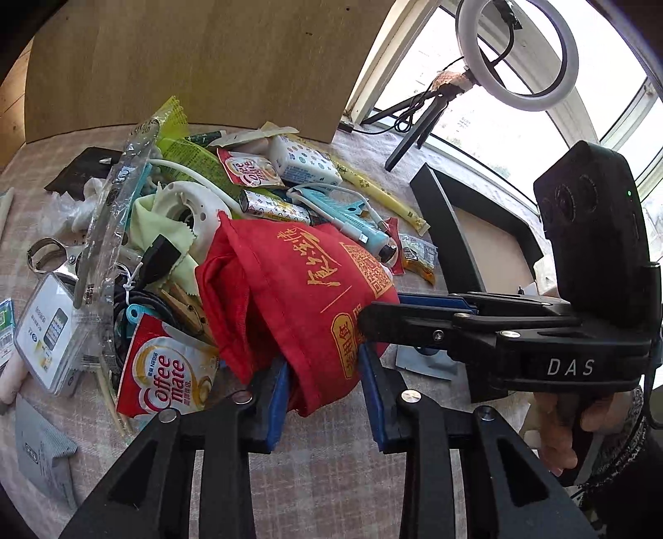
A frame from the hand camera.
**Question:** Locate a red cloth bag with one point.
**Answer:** [299, 290]

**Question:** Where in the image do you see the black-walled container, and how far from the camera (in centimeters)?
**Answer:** [447, 231], 28.6 cm

